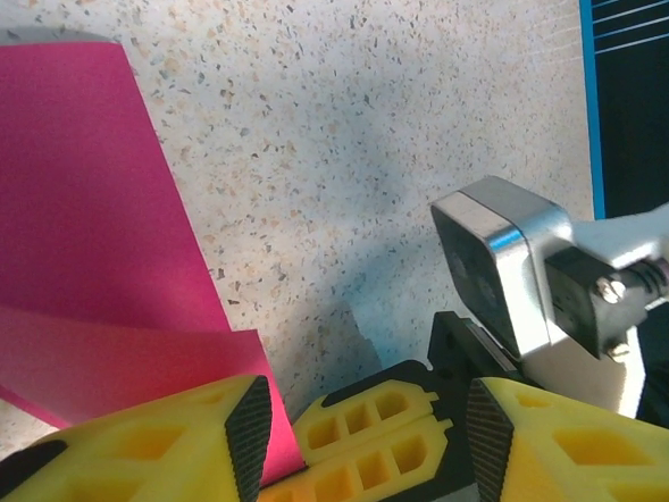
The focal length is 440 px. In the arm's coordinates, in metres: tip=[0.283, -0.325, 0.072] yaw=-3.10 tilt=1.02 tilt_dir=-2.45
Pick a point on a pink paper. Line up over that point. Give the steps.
Pink paper: at (99, 250)
Going straight down, the gripper lands at: (206, 358)
Offset right in the picture ≈ -0.034 m
Offset up in the picture ≈ 0.031 m
Picture right, in the arm's axes = (cos(yaw), sin(yaw)) = (cos(-3.10), sin(-3.10)) = (-0.999, -0.042)
Picture up, in the arm's axes = (-sin(yaw), cos(yaw)) = (0.042, -0.999)
Move = offset right × picture right + offset up × picture up = -0.034 × (-0.999, -0.042) + 0.031 × (0.042, -0.999) = (0.035, -0.030) m
Goal = tip + move = (0.283, -0.325) + (0.035, -0.030) = (0.318, -0.355) m
Length of the move = √(0.035² + (-0.030)²) = 0.046 m
Lined up to begin with (within 0.02 m)? 0.046 ≥ 0.02, so no
